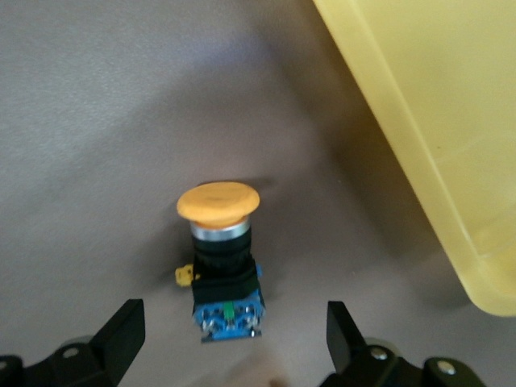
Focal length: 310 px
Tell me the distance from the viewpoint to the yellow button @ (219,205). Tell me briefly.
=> Seen from the camera, the yellow button @ (219,205) lies at a depth of 14.2 centimeters.
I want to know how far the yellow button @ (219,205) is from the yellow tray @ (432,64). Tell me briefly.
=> The estimated distance from the yellow tray @ (432,64) to the yellow button @ (219,205) is 12.9 centimeters.
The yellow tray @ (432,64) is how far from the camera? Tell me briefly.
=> The yellow tray @ (432,64) has a depth from the camera of 15.7 centimeters.
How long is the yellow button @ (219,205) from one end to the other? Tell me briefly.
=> The longest side of the yellow button @ (219,205) is approximately 3.7 centimeters.
